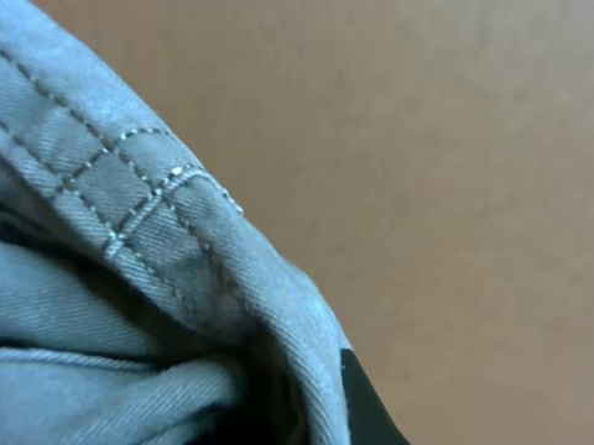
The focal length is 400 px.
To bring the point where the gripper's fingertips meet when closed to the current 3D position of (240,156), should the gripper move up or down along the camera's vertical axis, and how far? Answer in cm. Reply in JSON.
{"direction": "up", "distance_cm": 6.3}

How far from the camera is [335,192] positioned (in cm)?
18.3

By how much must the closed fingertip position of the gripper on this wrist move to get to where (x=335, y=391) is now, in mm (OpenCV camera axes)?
(3, -3, -22)

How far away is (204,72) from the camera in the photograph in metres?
0.161

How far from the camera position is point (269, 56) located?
0.155 m

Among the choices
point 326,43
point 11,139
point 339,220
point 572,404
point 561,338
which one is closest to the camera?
point 11,139

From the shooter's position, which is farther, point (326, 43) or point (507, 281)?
point (507, 281)

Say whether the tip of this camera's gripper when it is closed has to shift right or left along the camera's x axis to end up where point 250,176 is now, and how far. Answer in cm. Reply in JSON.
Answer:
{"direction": "left", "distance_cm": 2.5}

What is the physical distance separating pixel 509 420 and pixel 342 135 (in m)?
0.249

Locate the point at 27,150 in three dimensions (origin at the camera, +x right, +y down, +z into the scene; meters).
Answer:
(-0.077, -0.021, 0.118)

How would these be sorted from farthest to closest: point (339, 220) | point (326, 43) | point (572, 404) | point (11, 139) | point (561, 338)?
point (572, 404) > point (561, 338) > point (339, 220) > point (326, 43) > point (11, 139)

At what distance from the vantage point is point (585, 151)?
158mm

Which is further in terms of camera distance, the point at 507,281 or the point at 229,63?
the point at 507,281

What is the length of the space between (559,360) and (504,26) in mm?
204

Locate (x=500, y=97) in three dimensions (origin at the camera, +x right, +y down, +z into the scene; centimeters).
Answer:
(7.8, -4.8, 15.0)

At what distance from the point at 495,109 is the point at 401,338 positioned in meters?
0.140

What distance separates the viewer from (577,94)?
0.147 m

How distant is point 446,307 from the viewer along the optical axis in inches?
8.59

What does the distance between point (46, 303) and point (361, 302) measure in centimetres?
14.9

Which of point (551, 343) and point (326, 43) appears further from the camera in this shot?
point (551, 343)

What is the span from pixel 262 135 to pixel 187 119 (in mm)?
32

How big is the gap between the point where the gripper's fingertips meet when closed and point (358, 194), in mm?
102

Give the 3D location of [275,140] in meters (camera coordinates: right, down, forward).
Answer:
(-0.009, -0.035, 0.173)

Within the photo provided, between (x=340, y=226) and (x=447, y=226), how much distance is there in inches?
1.99

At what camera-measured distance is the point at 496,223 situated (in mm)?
184

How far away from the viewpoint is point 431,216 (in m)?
0.185

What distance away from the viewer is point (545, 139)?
6.18 inches
